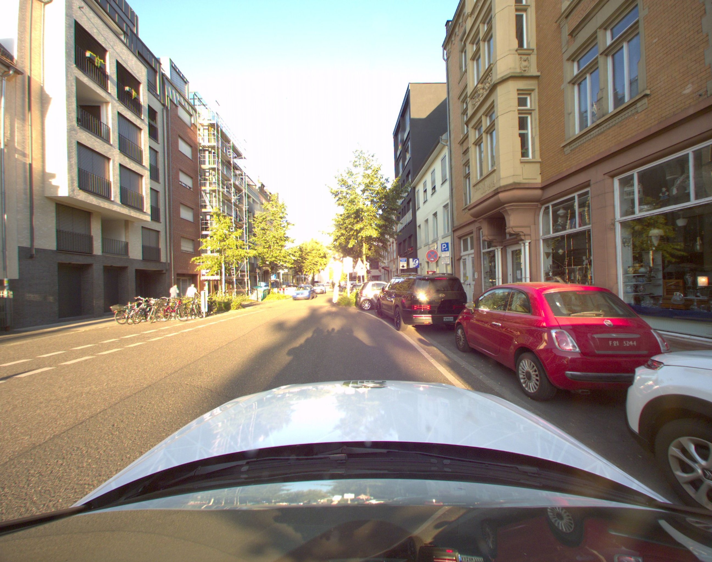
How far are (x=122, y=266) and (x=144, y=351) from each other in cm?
1385

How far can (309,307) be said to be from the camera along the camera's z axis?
642 inches

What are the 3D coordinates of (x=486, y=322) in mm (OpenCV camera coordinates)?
(2168, 734, 4605)

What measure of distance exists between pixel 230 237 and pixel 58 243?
7838mm

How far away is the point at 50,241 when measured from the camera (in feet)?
40.1

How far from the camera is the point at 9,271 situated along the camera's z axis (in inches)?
417

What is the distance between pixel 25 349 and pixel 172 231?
1547 centimetres

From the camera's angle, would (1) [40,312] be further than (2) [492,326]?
Yes

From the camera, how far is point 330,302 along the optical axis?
2071 cm

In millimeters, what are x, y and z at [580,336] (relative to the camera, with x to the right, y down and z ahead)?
(2626, 670, 3185)

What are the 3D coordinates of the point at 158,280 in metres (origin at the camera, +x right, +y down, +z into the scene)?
(-15.09, 0.07, 19.89)

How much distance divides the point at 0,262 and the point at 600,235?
2054cm

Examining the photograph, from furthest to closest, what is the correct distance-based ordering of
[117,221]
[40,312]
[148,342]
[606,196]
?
[117,221]
[40,312]
[148,342]
[606,196]

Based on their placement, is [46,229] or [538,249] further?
[46,229]

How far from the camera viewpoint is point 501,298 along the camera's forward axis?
4364mm

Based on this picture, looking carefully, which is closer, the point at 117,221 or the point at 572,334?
the point at 572,334

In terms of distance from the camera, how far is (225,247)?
56.5ft

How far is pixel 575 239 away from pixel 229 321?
1489 centimetres

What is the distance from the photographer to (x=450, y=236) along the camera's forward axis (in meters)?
16.8

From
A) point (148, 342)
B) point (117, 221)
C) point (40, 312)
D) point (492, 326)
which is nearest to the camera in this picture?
point (492, 326)

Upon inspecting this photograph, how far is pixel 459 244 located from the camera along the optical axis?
15722mm

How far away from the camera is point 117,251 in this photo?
16.5 m

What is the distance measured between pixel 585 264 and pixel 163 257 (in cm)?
2446
